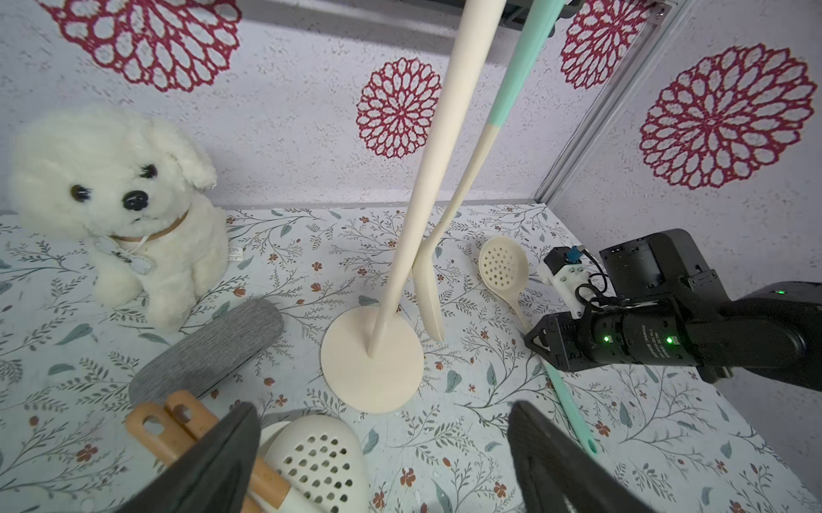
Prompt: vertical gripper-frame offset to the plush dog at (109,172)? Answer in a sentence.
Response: Shift 3.7 centimetres up to line up.

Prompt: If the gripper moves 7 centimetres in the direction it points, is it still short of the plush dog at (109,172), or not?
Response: Yes.

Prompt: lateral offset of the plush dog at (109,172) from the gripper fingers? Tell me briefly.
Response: Estimate: 23.7 centimetres left.

